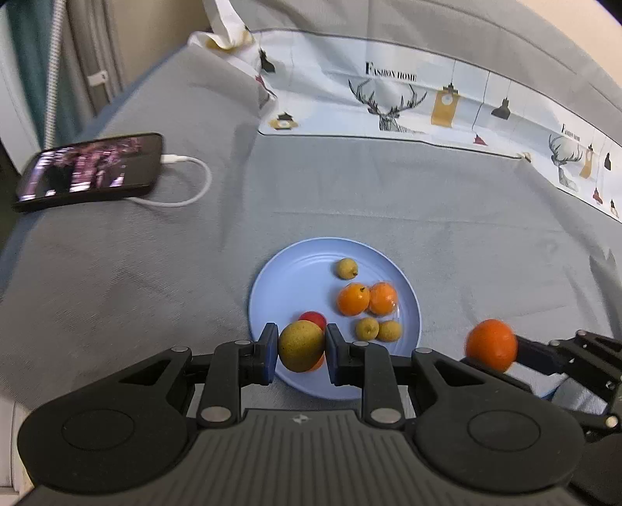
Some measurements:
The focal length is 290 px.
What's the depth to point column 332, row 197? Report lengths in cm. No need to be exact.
45

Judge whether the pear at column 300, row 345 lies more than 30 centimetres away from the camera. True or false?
false

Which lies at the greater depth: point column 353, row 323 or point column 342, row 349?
point column 353, row 323

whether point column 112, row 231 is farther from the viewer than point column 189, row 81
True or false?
false

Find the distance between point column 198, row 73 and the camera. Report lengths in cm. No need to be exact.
31

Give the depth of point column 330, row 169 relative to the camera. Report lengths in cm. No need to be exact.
48

